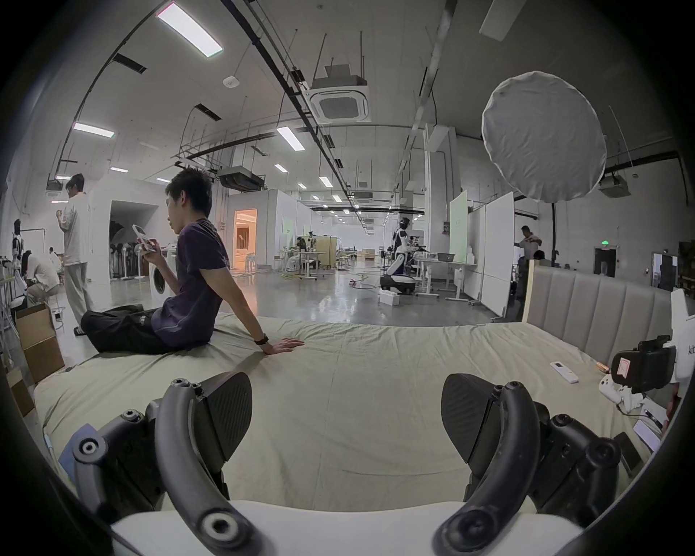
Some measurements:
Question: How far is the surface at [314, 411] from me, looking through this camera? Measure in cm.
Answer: 41.1 cm

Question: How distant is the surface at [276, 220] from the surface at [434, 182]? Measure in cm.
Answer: 536.7 cm

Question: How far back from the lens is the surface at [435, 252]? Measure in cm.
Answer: 554.1 cm

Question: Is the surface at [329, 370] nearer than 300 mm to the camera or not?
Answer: no

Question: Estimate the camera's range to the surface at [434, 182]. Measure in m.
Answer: 5.441 m

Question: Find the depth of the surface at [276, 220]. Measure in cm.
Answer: 684.0 cm

